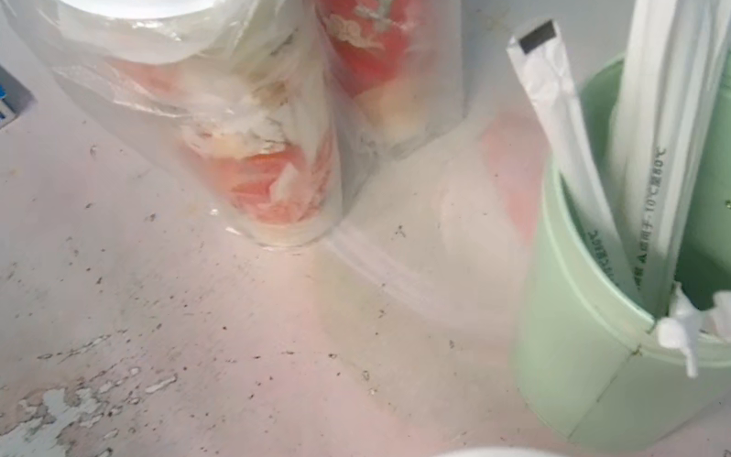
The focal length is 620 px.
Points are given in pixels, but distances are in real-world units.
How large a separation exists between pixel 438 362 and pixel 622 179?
0.489 ft

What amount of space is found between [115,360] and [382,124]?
7.33 inches

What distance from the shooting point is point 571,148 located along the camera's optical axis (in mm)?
184

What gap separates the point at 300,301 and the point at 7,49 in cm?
26.1

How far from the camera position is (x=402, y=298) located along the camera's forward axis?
0.35m

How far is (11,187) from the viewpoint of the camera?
0.42m

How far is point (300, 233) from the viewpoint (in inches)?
14.36

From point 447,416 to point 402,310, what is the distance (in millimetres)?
63

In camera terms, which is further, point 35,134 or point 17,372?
point 35,134

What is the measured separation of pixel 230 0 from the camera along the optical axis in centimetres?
22.1

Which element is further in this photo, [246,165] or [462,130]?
[462,130]

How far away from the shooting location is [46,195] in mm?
411

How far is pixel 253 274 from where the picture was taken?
37.0cm

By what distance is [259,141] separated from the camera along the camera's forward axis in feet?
0.95

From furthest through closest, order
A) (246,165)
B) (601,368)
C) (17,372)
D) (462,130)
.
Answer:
(462,130) → (17,372) → (246,165) → (601,368)

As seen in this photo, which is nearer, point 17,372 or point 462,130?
point 17,372

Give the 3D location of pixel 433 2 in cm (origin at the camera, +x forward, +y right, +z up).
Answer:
(31.1, 3.7, 9.9)

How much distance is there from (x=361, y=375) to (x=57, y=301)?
6.77 inches

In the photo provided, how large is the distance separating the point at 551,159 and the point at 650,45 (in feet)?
0.16

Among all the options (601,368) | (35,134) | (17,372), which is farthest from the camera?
(35,134)

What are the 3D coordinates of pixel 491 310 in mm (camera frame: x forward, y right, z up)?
(340, 73, -44)

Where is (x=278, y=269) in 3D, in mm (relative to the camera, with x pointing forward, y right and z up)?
(369, -45, -24)

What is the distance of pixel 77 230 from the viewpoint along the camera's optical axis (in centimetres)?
39.7
